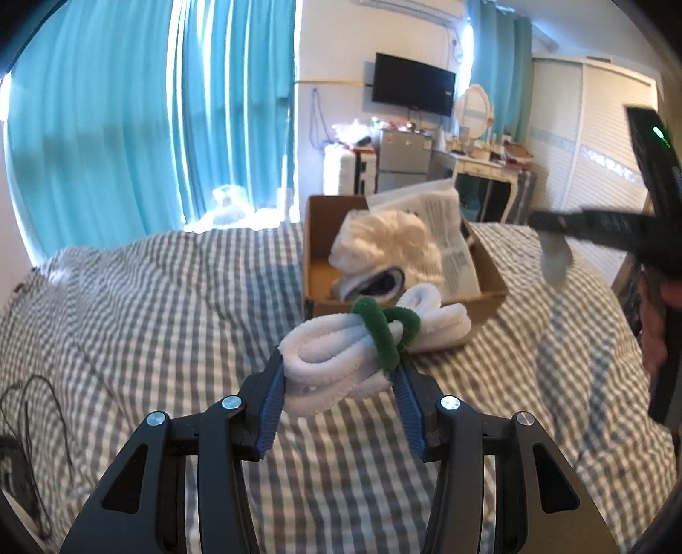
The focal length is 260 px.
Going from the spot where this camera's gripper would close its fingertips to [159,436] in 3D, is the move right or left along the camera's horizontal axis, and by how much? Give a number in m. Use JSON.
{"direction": "left", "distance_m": 0.049}

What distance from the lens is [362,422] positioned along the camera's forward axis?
0.766 ft

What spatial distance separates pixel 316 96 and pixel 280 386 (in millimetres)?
2036

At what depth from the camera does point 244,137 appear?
5.436ft

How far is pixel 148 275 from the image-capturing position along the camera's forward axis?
34.7cm

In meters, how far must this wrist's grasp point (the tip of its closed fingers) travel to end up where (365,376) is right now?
0.037

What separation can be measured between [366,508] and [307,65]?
2161 millimetres

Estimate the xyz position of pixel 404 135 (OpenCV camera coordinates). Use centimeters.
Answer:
(43.6, -100.4, 149.9)

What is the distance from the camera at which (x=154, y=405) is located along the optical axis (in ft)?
0.619

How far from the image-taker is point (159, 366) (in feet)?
0.740

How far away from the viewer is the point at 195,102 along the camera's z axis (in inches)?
53.80

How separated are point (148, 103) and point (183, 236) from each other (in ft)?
4.474

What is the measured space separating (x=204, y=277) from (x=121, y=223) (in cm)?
103.5

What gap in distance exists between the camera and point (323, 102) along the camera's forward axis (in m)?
1.577

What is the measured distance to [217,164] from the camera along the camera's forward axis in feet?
5.662

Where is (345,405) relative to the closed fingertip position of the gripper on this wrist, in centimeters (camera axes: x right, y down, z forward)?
(0.8, 8.4, 11.5)

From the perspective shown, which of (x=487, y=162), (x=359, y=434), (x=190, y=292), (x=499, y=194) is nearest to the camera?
(x=359, y=434)

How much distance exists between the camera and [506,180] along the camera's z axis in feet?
5.695

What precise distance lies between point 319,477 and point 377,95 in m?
2.088

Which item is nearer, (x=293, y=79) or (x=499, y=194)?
(x=293, y=79)

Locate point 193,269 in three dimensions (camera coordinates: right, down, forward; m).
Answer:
(-0.237, -0.030, 0.385)

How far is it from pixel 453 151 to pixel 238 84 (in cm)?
168.7

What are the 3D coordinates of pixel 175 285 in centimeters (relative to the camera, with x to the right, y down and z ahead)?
(-25.2, -0.3, 35.1)

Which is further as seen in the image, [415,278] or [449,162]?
[449,162]

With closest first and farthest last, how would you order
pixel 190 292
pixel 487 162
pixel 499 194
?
1. pixel 190 292
2. pixel 487 162
3. pixel 499 194

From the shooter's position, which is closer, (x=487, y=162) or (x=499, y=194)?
(x=487, y=162)

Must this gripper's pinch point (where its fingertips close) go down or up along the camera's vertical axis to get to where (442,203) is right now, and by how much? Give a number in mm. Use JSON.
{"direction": "up", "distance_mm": 124}
